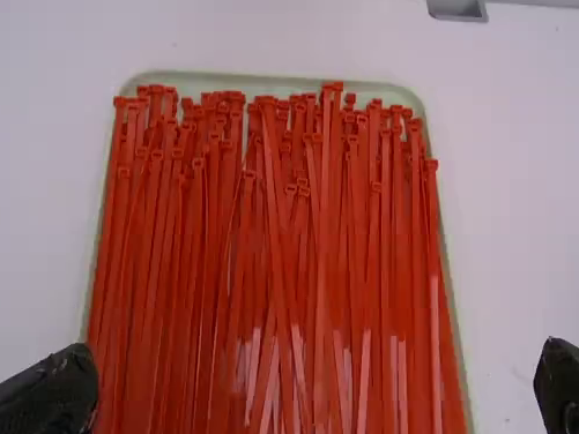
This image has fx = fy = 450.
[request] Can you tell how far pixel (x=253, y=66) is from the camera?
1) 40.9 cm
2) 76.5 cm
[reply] 1
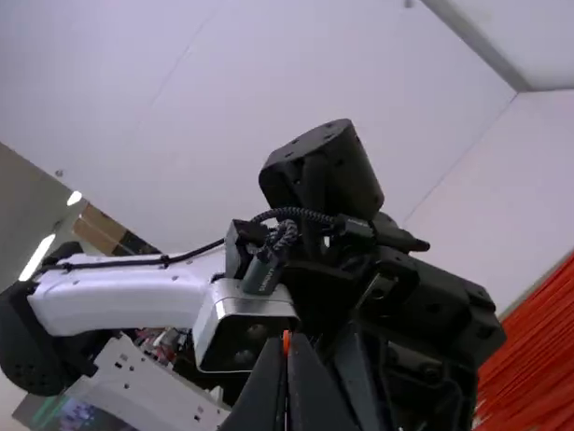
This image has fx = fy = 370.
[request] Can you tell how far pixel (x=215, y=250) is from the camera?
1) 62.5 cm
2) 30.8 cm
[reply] 2
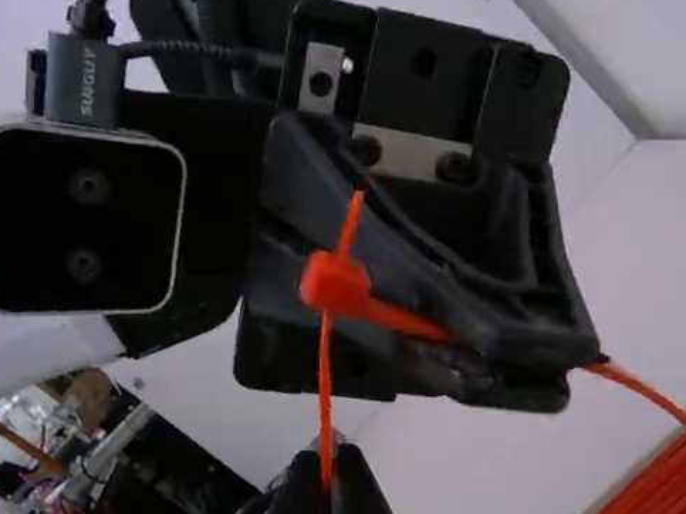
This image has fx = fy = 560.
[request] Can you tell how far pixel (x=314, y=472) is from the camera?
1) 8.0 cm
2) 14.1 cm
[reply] 1
